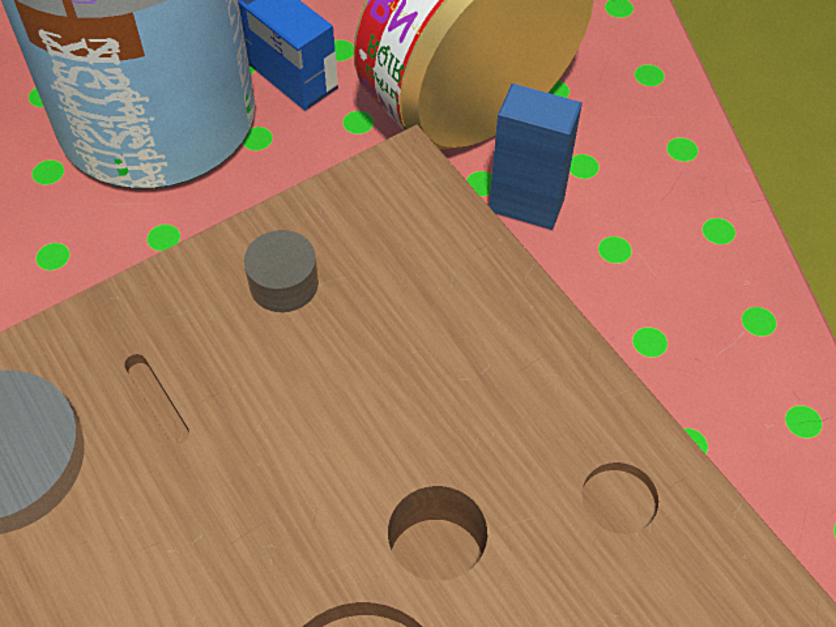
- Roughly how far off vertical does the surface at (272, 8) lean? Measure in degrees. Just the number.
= 90
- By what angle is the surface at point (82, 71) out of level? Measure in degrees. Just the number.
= 90
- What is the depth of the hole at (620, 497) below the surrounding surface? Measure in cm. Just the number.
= 0.5
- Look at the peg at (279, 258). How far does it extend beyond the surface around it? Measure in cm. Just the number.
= 1.3
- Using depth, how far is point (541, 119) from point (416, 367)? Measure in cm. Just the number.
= 9.2
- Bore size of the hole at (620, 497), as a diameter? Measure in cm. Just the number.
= 2.1
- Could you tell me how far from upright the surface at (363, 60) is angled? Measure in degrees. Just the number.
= 4
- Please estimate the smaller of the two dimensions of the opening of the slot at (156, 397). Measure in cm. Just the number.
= 0.6
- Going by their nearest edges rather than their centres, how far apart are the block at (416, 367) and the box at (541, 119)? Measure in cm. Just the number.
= 1.7
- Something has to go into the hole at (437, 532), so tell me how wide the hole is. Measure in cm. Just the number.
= 2.6
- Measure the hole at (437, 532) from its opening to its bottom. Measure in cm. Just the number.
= 2.4
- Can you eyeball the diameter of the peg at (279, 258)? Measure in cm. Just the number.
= 2.1
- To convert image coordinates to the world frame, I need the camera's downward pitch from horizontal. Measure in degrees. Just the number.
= 58
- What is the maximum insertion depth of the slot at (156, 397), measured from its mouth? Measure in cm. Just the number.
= 0.5
